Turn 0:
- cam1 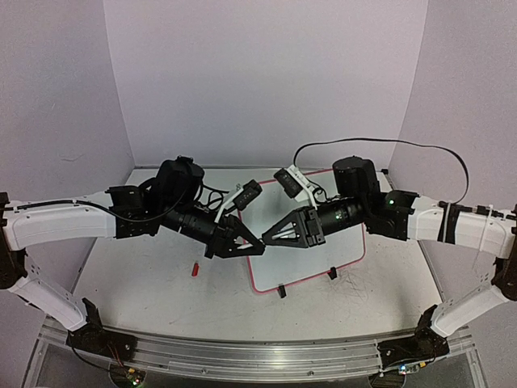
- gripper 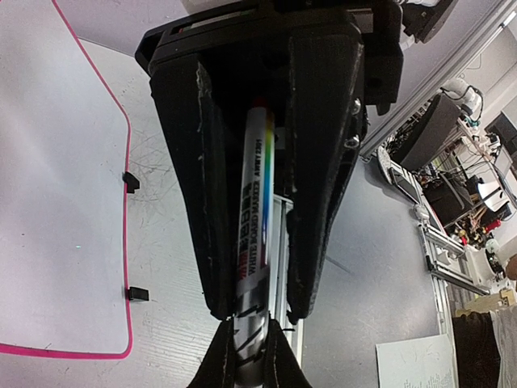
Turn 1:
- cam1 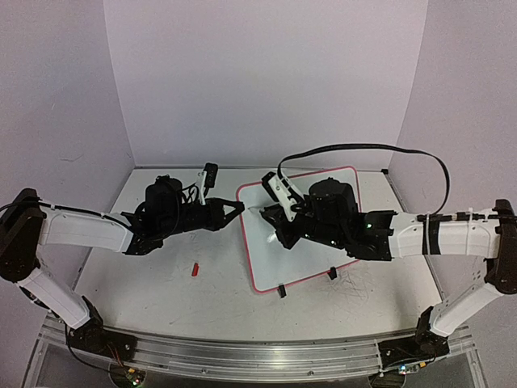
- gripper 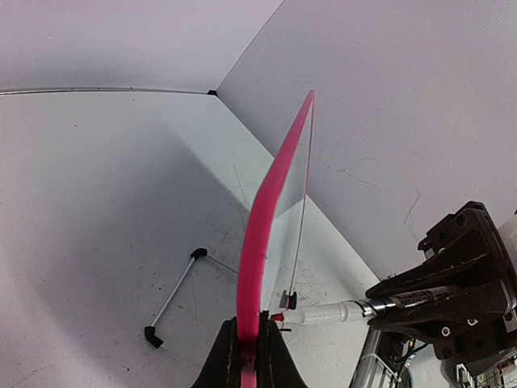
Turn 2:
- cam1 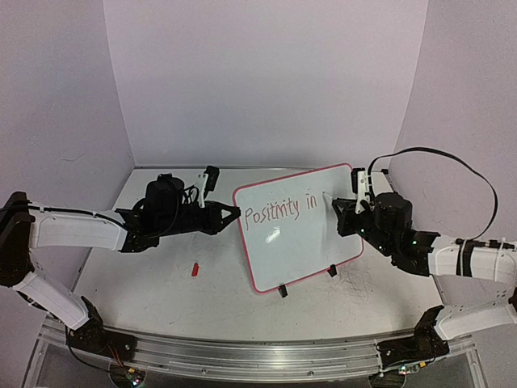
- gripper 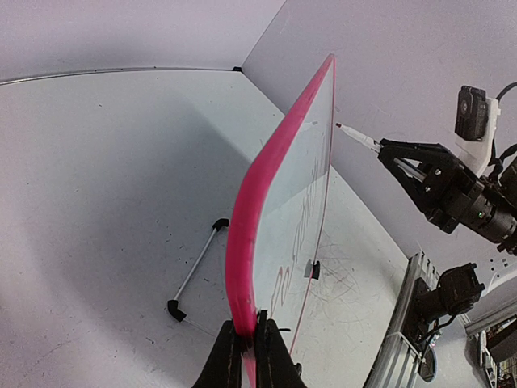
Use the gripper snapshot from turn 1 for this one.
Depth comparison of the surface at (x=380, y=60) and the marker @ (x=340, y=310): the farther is the surface at (x=380, y=60).
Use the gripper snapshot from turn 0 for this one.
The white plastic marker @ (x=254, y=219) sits 3.4 in from the camera.
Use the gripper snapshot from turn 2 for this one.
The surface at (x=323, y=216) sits 20.6 in from the camera.
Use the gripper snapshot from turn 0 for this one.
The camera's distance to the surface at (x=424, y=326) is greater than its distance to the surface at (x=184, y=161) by 16.1 in.
